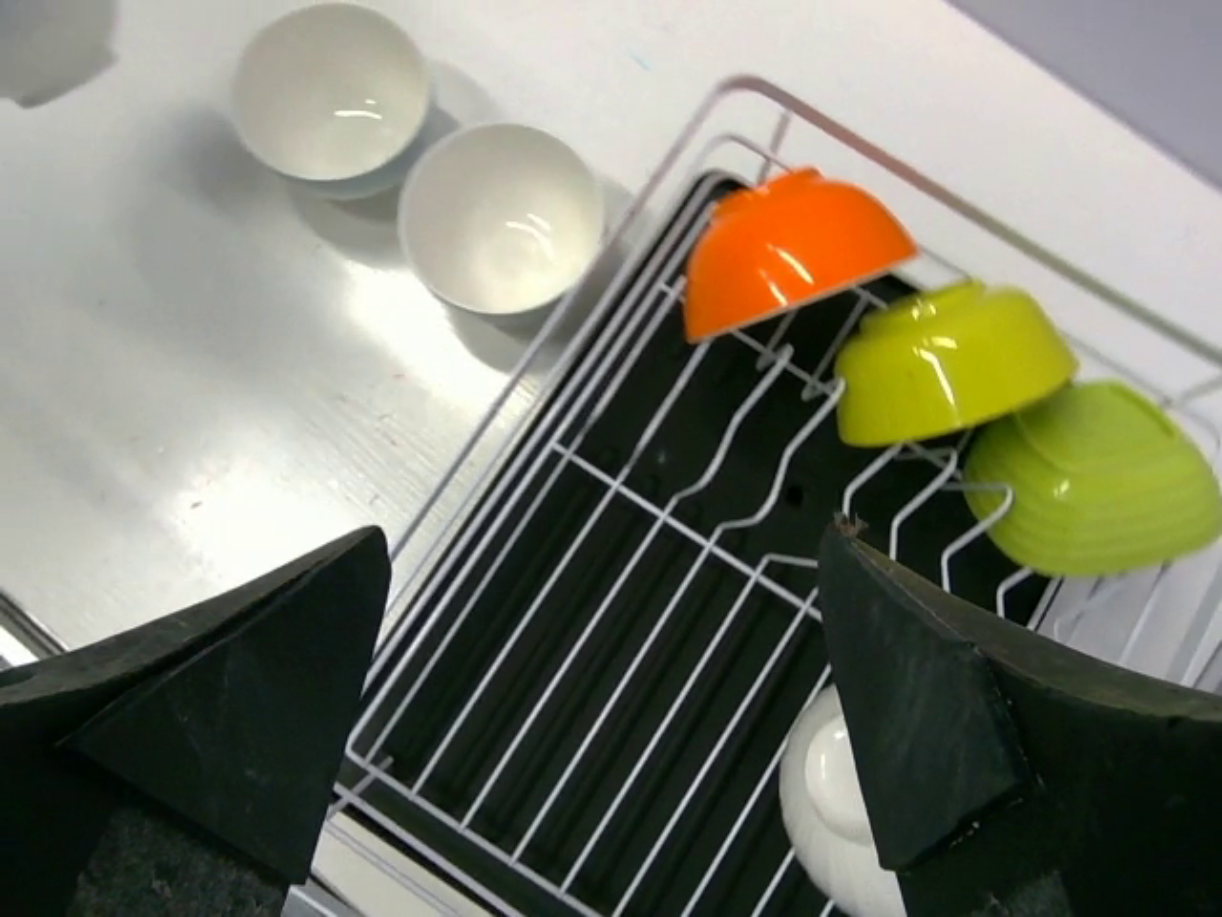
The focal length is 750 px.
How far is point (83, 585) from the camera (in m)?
0.45
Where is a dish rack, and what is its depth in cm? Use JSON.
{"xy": [600, 663], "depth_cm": 39.2}
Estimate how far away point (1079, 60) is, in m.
0.49
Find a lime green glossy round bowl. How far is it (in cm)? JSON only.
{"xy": [951, 358], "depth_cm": 32.3}
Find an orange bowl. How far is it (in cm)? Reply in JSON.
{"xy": [791, 239], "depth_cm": 32.3}
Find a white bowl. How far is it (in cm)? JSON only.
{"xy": [333, 94], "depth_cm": 47.5}
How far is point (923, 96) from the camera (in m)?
0.51
